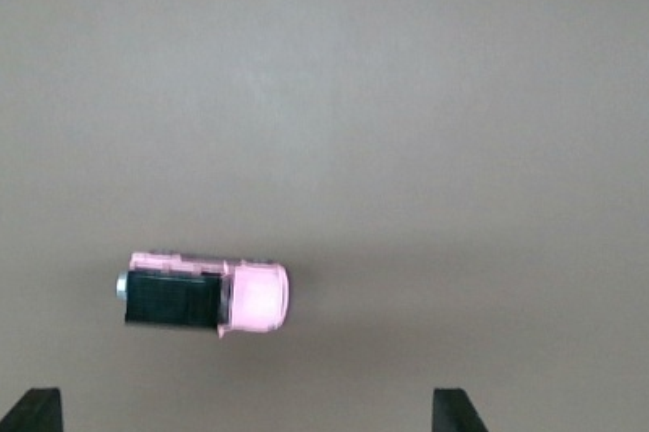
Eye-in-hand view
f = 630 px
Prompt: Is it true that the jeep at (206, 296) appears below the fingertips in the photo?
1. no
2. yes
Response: 1

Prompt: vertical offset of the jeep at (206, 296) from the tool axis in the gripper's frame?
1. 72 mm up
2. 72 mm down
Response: 2

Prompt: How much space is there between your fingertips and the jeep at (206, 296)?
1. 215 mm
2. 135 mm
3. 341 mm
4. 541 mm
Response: 3

